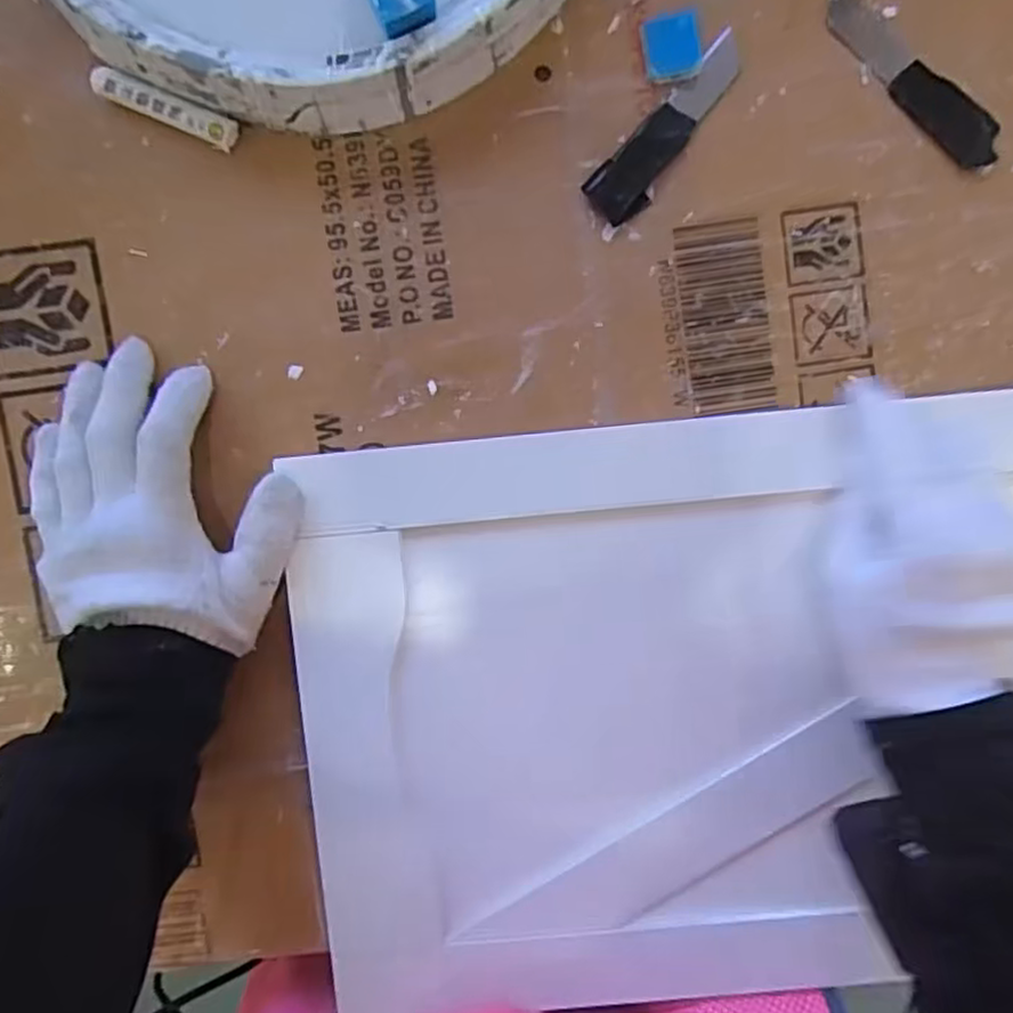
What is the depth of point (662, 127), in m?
0.36
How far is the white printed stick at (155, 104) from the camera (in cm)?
35.1
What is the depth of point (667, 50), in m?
0.35
